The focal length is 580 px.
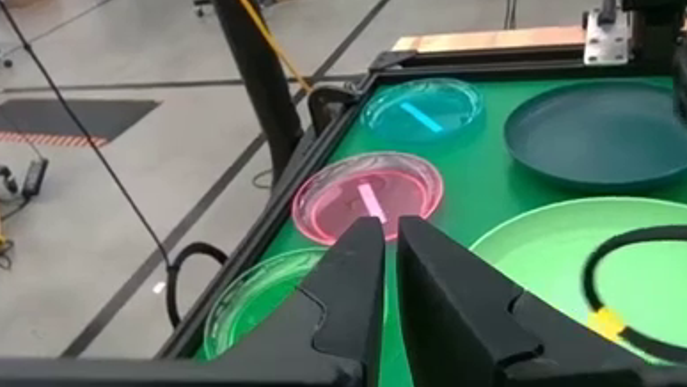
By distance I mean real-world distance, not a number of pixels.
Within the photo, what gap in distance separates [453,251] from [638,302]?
1.269ft

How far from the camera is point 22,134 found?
10.707ft

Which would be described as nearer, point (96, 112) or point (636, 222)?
point (636, 222)

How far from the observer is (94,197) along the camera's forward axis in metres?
2.503

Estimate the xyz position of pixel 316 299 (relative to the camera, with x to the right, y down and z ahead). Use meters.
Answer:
(-0.003, 0.013, 0.072)

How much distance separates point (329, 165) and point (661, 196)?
1.092ft

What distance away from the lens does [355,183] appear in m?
0.632

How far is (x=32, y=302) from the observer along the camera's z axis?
2.023 metres

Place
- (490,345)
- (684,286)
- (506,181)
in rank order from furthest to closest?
(506,181) → (684,286) → (490,345)

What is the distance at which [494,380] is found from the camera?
6.2cm

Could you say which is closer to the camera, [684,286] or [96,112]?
[684,286]

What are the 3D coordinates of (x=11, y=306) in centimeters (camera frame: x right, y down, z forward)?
(-116.9, 39.5, 203.1)

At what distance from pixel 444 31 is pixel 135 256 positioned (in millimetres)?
1920

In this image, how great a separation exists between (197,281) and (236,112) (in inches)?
54.22

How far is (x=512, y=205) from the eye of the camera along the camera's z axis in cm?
54.9

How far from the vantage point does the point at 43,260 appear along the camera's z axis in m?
2.206

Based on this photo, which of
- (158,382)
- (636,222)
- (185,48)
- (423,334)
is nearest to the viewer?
(158,382)

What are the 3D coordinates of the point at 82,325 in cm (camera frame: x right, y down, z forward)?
(-83.9, 42.3, 186.4)

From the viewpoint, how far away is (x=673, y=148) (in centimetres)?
54.7

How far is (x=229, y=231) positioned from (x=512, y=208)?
1.615m

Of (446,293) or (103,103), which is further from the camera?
(103,103)

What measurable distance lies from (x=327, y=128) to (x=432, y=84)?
15.9 centimetres

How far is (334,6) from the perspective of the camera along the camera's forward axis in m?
3.745
